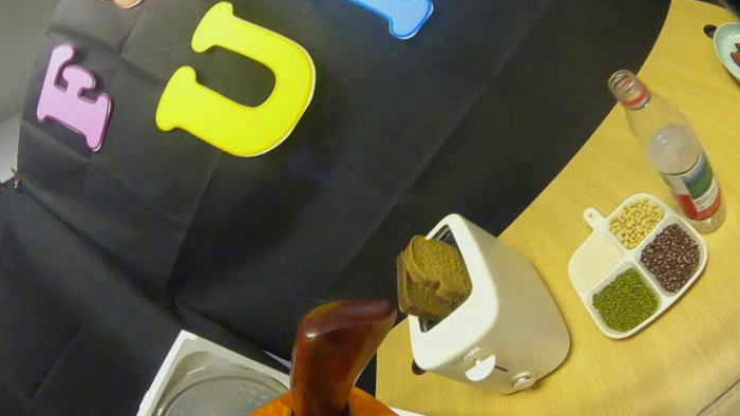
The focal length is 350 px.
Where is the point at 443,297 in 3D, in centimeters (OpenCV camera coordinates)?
(8.3, 10.7, 35.5)

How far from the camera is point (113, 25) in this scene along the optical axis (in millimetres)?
509

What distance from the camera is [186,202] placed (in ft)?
2.261

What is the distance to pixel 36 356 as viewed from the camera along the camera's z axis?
46.1 centimetres

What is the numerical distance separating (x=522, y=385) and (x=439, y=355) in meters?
0.129

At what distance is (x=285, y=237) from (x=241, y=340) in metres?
0.415

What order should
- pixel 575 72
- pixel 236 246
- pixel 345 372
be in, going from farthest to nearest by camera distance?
pixel 236 246, pixel 575 72, pixel 345 372

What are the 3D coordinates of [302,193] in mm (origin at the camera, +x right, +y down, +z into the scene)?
(-136, -34, 686)

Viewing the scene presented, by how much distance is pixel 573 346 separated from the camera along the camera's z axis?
343mm

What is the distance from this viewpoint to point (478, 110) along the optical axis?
0.594m

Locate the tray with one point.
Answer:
(634,264)

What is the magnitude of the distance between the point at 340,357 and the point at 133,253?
35.44 inches

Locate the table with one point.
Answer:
[650,388]

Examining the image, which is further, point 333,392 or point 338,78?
point 338,78

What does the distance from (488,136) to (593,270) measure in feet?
1.128

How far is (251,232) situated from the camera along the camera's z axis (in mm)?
722

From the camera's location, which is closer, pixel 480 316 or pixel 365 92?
pixel 480 316

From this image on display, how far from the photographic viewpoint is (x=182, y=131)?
0.625 m

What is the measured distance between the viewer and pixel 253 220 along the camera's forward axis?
70.9 centimetres
